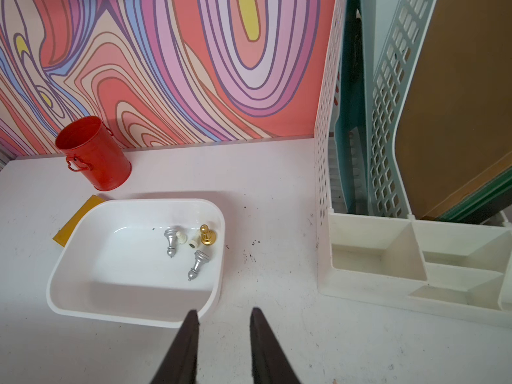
Which way is the red cup from the fingertips, left or right, and how far (cm)? Answer: left: 25.2
